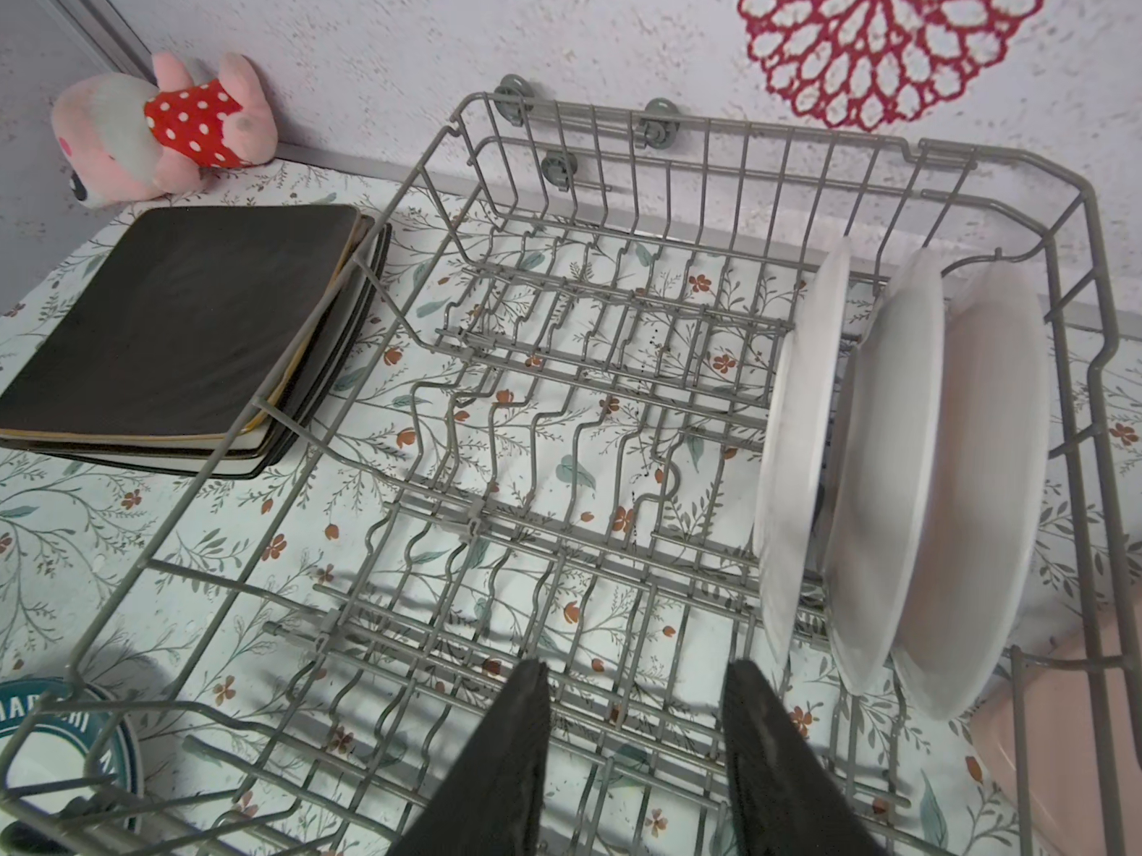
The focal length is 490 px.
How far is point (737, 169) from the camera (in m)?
0.37
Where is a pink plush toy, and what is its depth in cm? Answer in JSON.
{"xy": [137, 134], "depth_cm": 46.5}
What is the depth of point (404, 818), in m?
0.25
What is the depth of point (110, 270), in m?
0.38
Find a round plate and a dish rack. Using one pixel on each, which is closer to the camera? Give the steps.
Round plate: at (991, 435), depth ~ 14.6 cm
Dish rack: at (591, 347), depth ~ 37.7 cm
Compare the depths: 14.6 < 37.7
Closer to the camera: round plate
